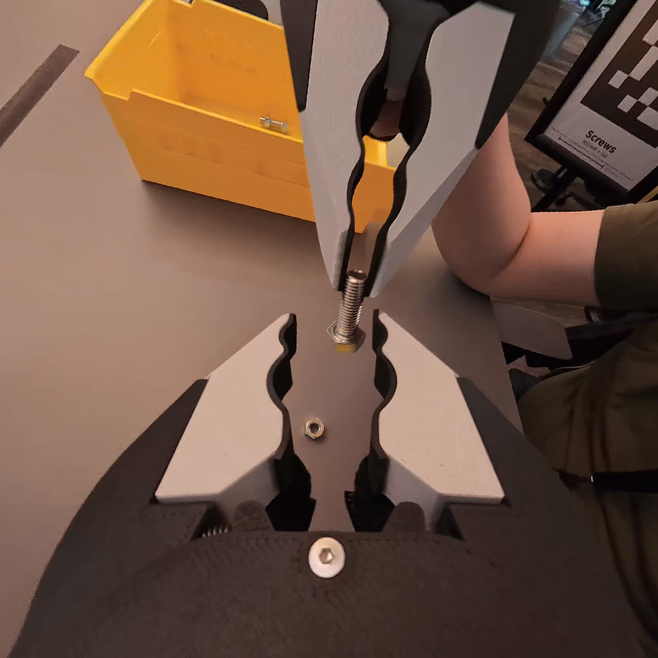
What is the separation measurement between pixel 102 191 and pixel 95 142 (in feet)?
0.257

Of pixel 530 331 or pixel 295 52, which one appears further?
pixel 530 331

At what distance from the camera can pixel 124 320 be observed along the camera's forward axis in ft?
0.928

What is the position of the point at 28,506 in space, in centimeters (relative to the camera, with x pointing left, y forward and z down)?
(20.1, 20.7, 12.0)

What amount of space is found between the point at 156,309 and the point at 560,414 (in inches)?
19.30

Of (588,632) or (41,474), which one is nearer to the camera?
(588,632)

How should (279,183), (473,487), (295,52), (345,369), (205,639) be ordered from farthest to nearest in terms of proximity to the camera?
(279,183), (345,369), (295,52), (473,487), (205,639)

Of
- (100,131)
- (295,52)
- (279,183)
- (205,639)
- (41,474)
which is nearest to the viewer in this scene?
(205,639)

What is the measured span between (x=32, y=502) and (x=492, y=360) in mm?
434

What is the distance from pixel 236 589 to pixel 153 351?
270 millimetres

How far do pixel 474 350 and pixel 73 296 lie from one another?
1.355ft

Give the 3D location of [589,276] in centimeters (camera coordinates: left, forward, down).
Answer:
(-26.9, 31.2, -5.2)

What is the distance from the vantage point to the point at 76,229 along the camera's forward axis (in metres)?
0.316

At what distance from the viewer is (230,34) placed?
0.401 m

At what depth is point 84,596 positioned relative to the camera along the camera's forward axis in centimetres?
4.8

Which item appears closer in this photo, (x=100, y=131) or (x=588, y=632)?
(x=588, y=632)

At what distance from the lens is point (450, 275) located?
415mm

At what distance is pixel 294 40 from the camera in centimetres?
11.0

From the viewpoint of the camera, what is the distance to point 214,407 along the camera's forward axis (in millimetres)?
84

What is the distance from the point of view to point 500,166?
0.284 meters

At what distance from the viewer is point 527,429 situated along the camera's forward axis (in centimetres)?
41.8

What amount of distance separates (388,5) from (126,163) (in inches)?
14.26

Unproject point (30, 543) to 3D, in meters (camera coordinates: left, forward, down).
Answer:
(0.193, 0.199, 0.140)
